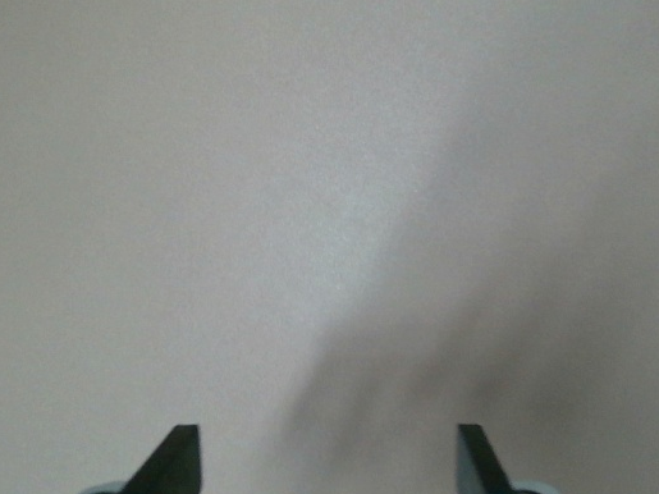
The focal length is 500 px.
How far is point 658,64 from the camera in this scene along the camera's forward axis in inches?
8.44

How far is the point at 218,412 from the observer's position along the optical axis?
248mm

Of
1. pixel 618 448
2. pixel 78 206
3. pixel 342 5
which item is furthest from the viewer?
pixel 78 206

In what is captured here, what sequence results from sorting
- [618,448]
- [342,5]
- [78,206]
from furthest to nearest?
[78,206] > [342,5] > [618,448]

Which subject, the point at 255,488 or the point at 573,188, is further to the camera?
the point at 255,488

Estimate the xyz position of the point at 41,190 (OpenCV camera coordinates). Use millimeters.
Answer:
(-149, -29, 265)

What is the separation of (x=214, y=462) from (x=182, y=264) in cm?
10.0

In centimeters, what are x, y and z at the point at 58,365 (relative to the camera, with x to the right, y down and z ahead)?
(-14.0, 6.1, 26.3)

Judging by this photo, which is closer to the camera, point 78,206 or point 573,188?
point 573,188

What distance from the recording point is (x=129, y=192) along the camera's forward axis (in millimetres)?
258

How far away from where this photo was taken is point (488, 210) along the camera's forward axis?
0.227 m

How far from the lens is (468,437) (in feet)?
0.454

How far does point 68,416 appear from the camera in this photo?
0.262m

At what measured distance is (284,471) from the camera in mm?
242

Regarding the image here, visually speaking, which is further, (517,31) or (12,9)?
(12,9)

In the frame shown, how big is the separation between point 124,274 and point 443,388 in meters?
0.168

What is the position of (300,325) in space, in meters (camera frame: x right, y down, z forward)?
(-0.014, 0.038, 0.242)

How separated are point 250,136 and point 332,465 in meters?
0.165

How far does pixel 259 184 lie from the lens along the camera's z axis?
0.809ft

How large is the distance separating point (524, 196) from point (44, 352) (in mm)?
253

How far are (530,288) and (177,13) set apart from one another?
0.220 m

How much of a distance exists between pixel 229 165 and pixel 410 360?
0.129 m

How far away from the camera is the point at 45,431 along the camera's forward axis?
0.264 meters
